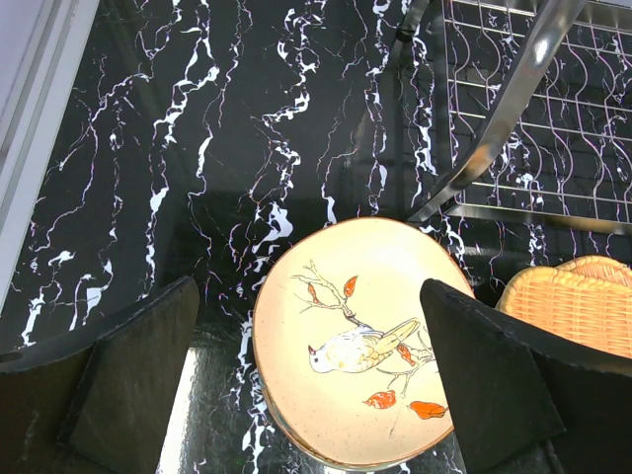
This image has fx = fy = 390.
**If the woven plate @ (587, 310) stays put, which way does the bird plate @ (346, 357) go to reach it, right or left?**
right

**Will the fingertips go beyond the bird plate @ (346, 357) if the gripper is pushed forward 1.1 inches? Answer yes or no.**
no

